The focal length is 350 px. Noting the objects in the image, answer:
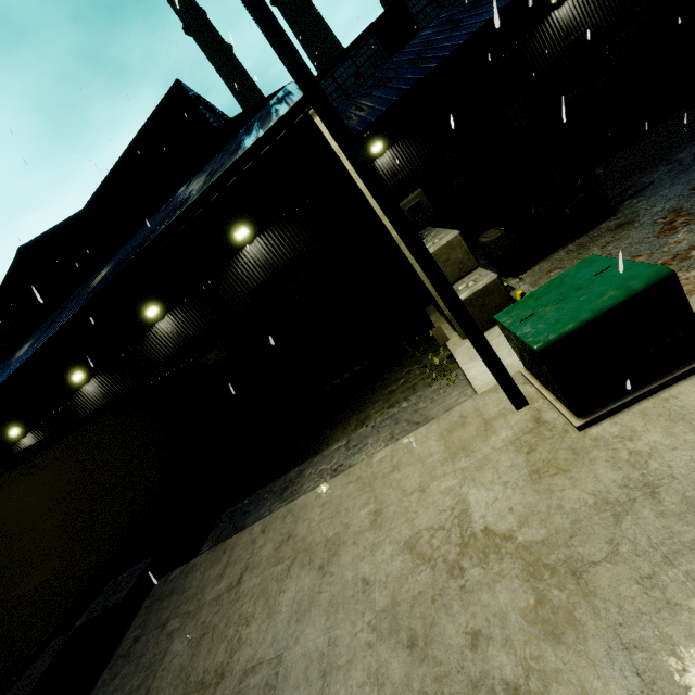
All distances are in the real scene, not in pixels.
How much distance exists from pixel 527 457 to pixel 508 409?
0.90 metres

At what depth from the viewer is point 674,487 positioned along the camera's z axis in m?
2.76

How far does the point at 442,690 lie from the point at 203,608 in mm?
4309

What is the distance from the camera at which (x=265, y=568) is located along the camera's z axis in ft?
17.2

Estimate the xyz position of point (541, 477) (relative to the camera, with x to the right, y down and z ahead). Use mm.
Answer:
(1987, 1330, 3562)

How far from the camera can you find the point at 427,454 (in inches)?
197

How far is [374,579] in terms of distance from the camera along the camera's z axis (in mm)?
3855

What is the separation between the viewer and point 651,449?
3104 millimetres

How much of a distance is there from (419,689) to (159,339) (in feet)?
49.1

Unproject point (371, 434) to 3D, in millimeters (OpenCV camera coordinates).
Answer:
(544, 1947, 7738)

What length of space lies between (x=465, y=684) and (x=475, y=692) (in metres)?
0.09

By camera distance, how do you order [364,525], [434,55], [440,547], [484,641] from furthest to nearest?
[434,55]
[364,525]
[440,547]
[484,641]

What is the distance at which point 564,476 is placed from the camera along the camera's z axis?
11.2 feet

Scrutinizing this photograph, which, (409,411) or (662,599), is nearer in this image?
(662,599)

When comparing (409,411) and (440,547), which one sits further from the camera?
(409,411)

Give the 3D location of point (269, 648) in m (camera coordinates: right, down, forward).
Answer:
(-0.89, 3.46, 3.99)

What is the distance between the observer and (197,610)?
5.48 meters

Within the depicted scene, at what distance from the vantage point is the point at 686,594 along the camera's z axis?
2242mm

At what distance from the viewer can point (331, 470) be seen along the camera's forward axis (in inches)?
296

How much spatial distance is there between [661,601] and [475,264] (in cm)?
664

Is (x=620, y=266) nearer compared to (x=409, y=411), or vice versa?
(x=620, y=266)

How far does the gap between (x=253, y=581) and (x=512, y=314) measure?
5.28 metres

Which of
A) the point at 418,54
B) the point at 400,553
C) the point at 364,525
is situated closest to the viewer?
the point at 400,553
